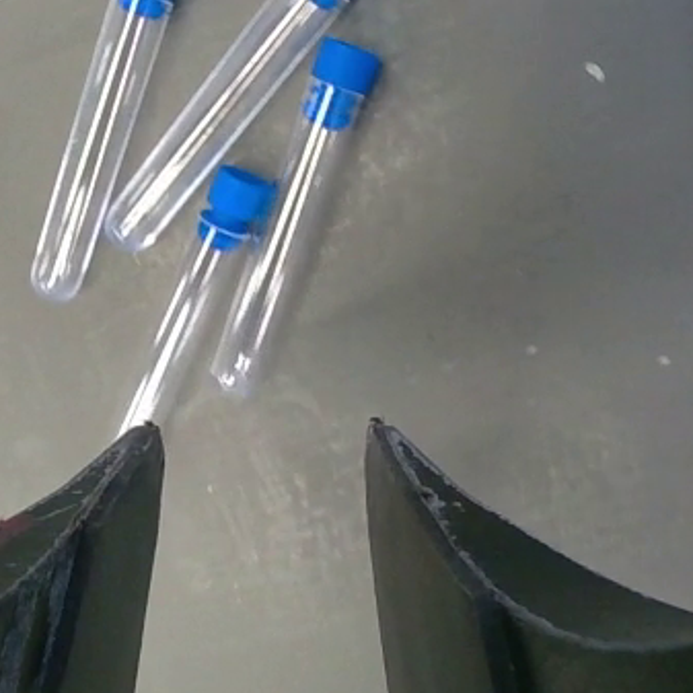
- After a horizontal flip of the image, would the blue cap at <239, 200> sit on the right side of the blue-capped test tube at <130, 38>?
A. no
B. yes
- A.
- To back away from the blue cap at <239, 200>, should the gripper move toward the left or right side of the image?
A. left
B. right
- B.
